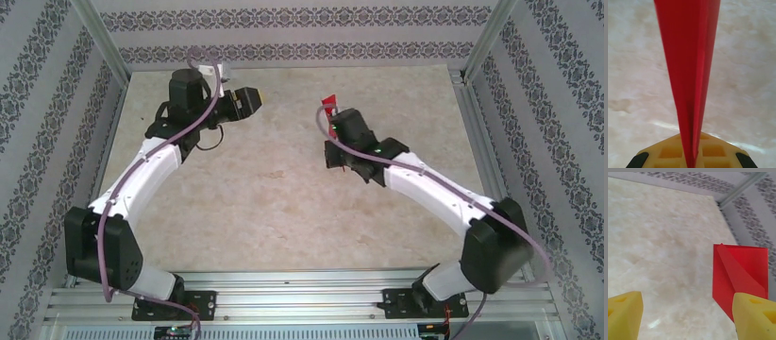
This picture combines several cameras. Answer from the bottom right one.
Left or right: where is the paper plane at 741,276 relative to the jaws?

Right.

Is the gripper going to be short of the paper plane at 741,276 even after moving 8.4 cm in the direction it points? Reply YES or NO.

YES.

